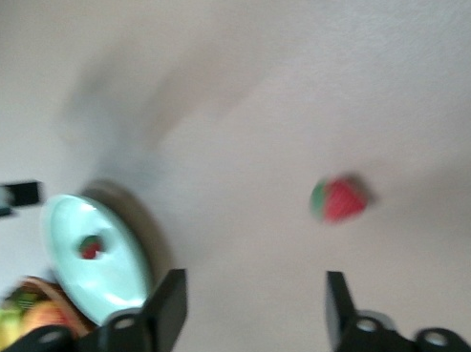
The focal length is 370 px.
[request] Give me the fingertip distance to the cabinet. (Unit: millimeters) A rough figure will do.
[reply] The camera can't see the cabinet from here.
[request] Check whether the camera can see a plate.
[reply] yes
